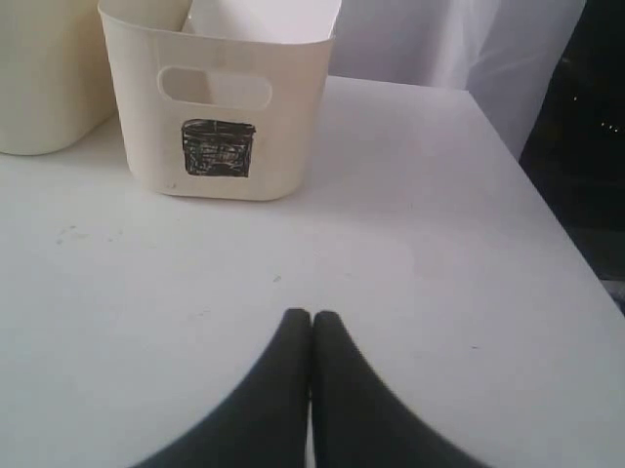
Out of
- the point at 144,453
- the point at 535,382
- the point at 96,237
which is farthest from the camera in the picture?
the point at 96,237

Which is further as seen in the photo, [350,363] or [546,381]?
[546,381]

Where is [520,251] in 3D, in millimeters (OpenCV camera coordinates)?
(185, 31, 428)

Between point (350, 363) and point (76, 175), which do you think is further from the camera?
point (76, 175)

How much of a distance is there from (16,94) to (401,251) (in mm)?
355

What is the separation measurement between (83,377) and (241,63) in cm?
21.7

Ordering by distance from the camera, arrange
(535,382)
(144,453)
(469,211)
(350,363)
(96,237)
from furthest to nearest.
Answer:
(469,211) → (96,237) → (535,382) → (144,453) → (350,363)

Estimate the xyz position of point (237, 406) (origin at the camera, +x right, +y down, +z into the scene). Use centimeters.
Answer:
(-1.1, 2.9, 7.4)

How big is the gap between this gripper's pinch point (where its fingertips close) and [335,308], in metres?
0.231

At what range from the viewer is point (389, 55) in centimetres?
74.8

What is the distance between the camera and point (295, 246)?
1.311ft

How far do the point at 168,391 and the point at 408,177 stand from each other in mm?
329

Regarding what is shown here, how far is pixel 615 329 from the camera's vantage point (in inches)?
14.25

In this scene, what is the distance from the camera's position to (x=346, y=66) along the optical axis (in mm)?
755

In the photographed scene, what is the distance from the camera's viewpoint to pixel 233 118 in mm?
360

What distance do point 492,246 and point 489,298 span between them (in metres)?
0.069

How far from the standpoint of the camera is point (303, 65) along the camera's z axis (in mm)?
321

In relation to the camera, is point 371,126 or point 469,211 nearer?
point 469,211

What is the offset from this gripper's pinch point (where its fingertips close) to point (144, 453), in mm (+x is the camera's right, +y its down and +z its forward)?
(-86, 92, 132)

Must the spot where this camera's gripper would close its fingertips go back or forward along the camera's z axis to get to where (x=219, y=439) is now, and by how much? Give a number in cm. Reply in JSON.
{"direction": "back", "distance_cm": 5.6}

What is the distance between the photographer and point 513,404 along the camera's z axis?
30.3 centimetres

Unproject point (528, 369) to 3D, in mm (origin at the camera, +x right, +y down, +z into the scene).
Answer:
(146, 103, 325)

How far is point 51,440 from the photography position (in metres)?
0.253

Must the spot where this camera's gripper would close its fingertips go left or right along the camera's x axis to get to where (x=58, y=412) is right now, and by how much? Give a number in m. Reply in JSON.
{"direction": "left", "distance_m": 0.137}

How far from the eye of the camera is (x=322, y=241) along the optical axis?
0.409 meters

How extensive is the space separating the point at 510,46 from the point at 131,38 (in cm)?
61.4

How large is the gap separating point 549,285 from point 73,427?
1.156 feet
